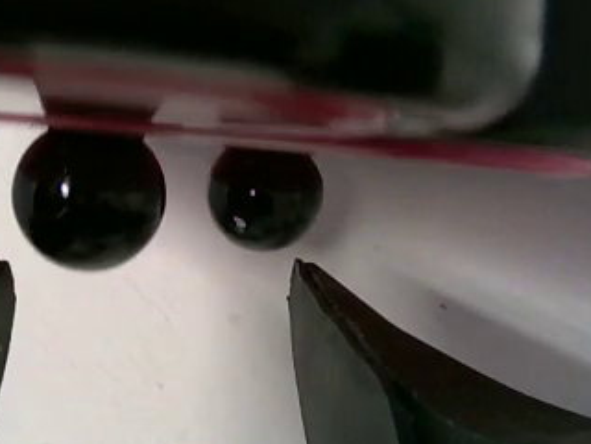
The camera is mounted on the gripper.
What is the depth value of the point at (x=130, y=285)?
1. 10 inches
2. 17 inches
1
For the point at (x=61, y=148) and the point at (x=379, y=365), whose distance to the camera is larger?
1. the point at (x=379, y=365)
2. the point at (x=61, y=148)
2
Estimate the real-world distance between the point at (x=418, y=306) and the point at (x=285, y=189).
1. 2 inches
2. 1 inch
1
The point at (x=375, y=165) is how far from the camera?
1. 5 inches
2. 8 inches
2
